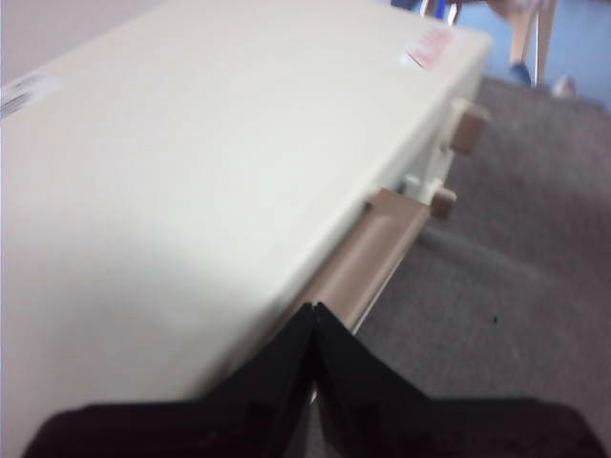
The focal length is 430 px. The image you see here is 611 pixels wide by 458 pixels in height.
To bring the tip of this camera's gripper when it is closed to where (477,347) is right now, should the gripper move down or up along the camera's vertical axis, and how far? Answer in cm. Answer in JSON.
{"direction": "down", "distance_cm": 6.5}

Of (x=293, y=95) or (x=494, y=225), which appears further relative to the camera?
(x=494, y=225)

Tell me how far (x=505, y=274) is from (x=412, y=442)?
0.377 m

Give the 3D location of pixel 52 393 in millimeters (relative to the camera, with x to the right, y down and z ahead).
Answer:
(-82, 52, 138)

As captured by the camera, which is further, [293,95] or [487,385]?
[487,385]

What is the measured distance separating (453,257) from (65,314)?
33.4cm

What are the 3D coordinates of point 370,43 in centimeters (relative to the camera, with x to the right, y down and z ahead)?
(3.4, -10.9, 25.5)

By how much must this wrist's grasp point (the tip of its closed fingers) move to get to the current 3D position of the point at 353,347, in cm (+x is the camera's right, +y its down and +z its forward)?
(0.8, -0.3, -2.4)

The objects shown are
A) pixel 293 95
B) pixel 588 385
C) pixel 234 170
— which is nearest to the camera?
pixel 234 170

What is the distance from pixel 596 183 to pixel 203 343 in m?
0.468

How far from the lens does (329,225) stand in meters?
0.177

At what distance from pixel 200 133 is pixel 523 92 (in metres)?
0.502

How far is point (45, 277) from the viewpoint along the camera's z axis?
0.163 meters

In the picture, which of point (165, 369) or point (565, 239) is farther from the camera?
point (565, 239)

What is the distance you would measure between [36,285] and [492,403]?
0.163 m

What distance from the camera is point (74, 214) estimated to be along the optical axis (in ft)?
0.593

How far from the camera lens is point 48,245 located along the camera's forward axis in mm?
171

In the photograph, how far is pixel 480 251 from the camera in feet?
1.342

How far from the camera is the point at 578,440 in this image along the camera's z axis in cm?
5.1

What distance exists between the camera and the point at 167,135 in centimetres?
21.0

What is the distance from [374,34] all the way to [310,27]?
40 mm

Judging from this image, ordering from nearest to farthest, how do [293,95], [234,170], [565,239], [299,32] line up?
[234,170] → [293,95] → [299,32] → [565,239]

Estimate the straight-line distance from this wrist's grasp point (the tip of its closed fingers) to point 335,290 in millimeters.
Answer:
45

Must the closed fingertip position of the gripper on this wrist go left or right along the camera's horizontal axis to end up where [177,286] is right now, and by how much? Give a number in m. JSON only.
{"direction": "left", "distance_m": 0.051}

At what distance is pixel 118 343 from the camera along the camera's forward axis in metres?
0.147

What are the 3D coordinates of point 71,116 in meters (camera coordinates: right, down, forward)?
(-0.120, -0.056, 0.217)

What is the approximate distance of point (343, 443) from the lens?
8.2cm
